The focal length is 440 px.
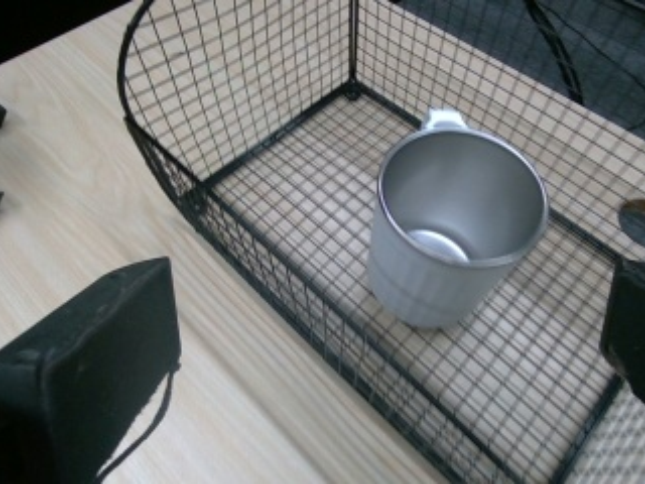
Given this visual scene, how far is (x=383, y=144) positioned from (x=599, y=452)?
27.0 centimetres

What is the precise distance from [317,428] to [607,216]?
274 millimetres

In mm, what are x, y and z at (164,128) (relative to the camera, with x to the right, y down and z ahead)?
(-140, -102, 400)

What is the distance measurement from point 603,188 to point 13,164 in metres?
0.49

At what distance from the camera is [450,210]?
29.7 cm

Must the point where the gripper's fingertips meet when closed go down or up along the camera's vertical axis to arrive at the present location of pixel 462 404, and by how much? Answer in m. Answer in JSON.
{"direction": "down", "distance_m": 0.095}

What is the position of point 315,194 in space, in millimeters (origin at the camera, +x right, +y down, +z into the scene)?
(-5, -38, 355)

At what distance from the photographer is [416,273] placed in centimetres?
21.9

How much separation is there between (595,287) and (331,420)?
0.21m

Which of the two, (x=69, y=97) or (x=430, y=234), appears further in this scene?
(x=69, y=97)

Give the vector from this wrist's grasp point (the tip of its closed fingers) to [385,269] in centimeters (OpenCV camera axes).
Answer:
(2.0, 0.9, 13.1)

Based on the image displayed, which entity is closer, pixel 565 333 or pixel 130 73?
pixel 565 333

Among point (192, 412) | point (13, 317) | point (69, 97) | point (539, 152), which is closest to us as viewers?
point (192, 412)

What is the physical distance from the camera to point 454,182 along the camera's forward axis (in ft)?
0.92

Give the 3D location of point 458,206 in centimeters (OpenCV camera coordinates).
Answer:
(9.3, -2.4, 29.2)

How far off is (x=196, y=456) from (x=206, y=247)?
0.14 metres

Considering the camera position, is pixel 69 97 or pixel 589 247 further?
pixel 69 97

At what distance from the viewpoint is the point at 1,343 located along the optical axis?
30.7 centimetres

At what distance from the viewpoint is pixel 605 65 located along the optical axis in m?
1.10

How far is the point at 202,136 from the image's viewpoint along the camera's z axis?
15.37 inches

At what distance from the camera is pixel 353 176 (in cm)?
36.3

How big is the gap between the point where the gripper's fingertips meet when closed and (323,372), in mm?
192

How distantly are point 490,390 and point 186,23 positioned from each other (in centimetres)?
46.9

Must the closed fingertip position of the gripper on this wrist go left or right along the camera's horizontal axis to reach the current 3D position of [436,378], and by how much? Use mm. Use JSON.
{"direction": "right", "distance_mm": 57}

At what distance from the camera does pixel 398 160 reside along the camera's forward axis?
0.25 meters

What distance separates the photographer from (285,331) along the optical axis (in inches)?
11.84

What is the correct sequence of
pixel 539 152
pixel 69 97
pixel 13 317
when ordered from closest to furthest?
pixel 13 317 < pixel 539 152 < pixel 69 97
